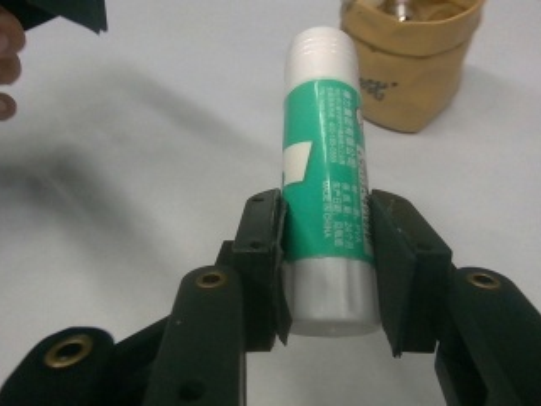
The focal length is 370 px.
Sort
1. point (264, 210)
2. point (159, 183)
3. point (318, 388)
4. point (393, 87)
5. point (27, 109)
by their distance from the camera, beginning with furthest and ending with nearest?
1. point (27, 109)
2. point (159, 183)
3. point (393, 87)
4. point (318, 388)
5. point (264, 210)

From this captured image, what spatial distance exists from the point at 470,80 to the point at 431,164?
0.091 meters

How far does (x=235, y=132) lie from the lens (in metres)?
0.263

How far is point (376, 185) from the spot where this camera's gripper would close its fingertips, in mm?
118

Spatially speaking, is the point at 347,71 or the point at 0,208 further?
the point at 0,208

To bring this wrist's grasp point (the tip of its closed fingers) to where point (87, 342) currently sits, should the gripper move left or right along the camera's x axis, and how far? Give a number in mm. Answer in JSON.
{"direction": "left", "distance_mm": 42}

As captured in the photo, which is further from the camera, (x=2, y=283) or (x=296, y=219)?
(x=2, y=283)

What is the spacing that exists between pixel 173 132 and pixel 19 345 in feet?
0.518

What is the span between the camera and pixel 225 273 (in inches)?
2.67

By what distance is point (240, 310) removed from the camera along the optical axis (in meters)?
0.059

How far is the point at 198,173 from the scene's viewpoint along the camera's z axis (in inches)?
9.60

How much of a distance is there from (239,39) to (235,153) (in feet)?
0.471

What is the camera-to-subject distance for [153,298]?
0.195 meters

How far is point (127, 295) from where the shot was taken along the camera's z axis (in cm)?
19.9

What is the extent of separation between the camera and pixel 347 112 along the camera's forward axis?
0.094m

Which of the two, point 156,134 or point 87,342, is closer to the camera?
point 87,342

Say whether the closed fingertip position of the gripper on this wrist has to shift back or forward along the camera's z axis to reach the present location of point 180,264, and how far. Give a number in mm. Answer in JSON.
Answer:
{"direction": "forward", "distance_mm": 93}

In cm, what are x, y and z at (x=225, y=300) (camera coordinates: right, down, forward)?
(-0.7, 1.6, 6.1)

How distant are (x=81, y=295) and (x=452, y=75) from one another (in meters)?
0.244

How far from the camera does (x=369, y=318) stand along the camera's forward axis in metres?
0.074

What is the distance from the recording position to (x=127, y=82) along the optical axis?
0.320 m

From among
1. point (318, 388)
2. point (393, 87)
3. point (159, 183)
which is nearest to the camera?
point (318, 388)

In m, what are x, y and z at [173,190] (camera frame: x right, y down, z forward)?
(-0.062, -0.008, 0.238)

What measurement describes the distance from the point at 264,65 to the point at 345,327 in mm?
271

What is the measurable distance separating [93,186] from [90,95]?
0.108 metres

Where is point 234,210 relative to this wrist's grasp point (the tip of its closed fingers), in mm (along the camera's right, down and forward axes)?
(-36, -2, 110)

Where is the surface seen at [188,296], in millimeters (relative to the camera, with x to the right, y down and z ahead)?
(-14, 16, 62)
